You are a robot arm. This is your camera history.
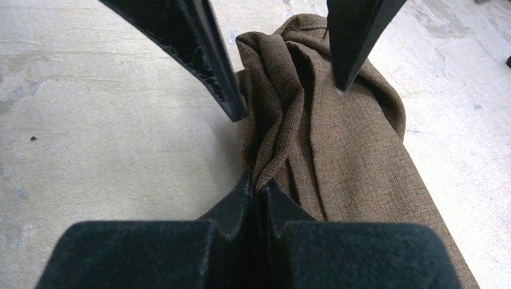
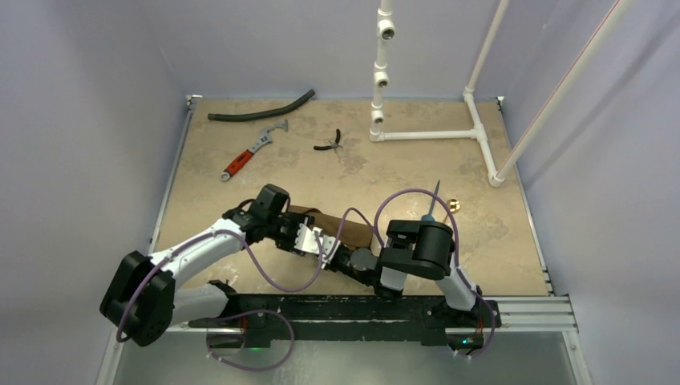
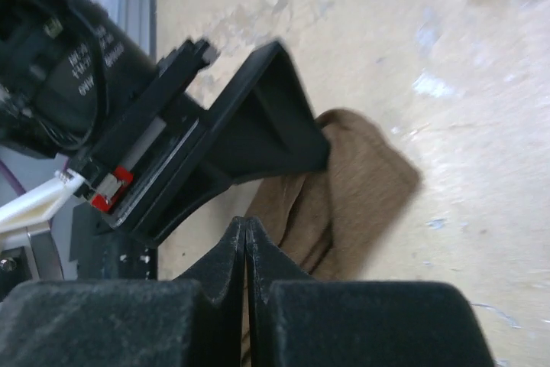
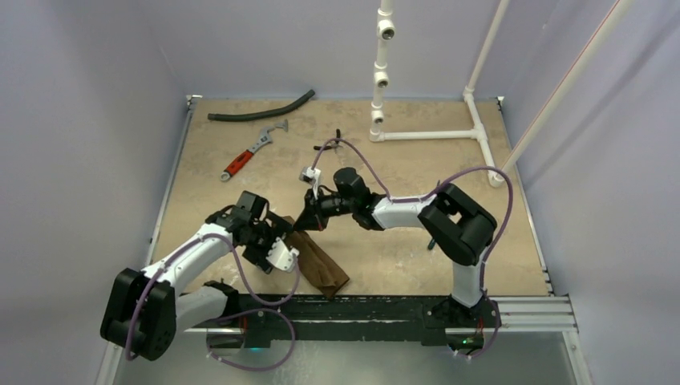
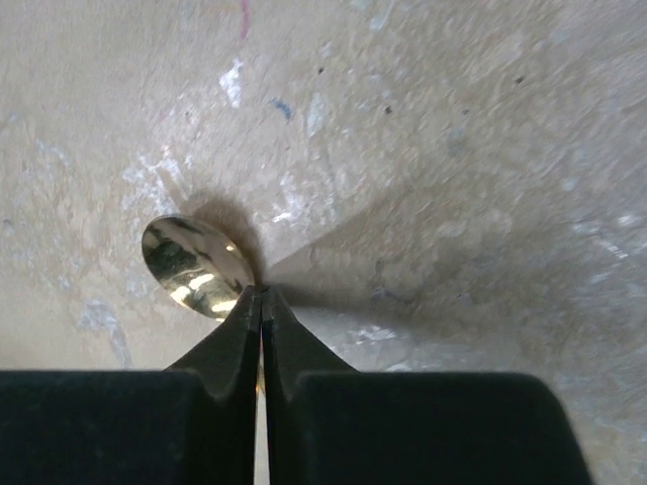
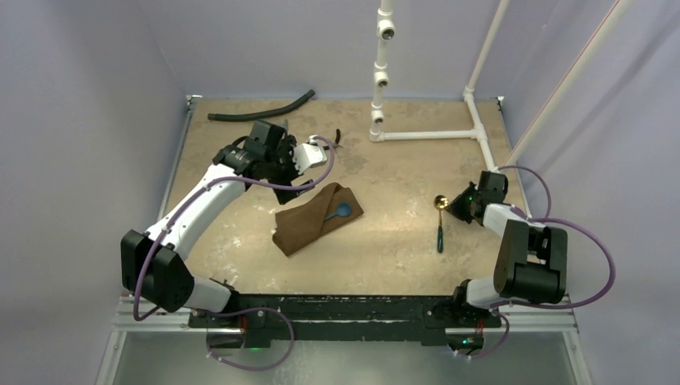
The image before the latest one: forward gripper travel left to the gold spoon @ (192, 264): 0.007 m
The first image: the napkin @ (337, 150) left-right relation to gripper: right
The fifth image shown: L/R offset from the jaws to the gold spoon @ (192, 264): left: 0.023 m
